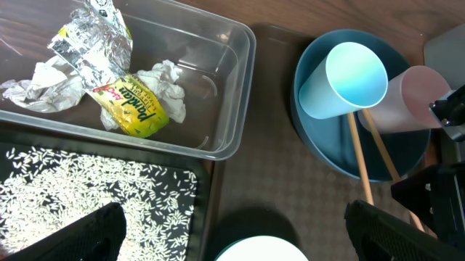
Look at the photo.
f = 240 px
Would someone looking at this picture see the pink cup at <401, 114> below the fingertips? no
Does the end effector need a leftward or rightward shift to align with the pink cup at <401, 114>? right
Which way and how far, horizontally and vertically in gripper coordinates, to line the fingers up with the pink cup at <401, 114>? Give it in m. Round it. right 0.19, down 0.03
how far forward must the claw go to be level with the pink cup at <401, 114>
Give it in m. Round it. 0.17
